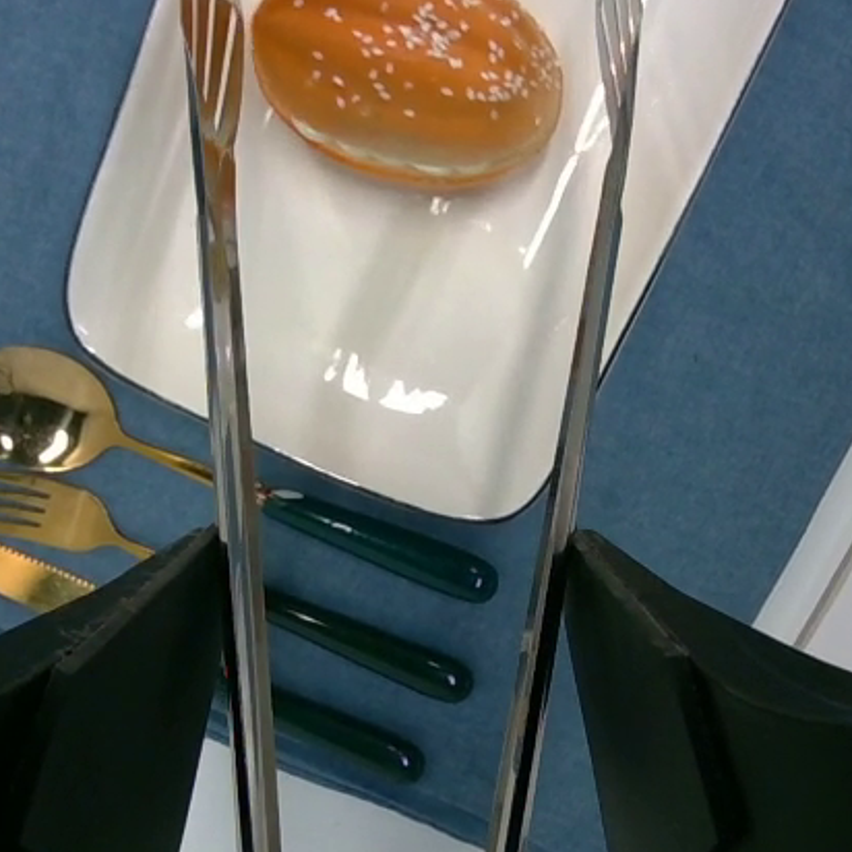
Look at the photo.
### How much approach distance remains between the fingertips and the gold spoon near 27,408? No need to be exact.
10cm.

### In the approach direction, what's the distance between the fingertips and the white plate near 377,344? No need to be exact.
9cm.

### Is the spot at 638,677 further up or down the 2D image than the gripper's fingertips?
Down.

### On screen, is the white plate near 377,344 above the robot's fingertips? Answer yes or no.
Yes.

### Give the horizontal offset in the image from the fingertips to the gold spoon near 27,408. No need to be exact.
12cm to the left.

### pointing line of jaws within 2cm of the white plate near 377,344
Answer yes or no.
No.

